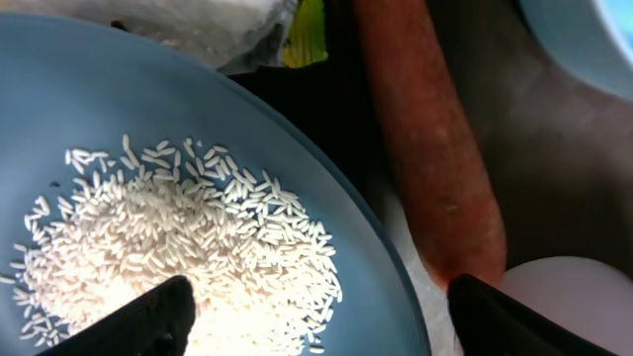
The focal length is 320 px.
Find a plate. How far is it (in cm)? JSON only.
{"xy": [97, 85], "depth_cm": 9.5}
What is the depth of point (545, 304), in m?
0.11
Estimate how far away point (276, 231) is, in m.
0.12
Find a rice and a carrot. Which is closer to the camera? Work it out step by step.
Rice: pixel (152, 227), depth ≈ 12.0 cm
Carrot: pixel (451, 209), depth ≈ 9.3 cm
Comparison: 9.3 < 12.0
Answer: carrot
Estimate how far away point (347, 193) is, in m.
0.07
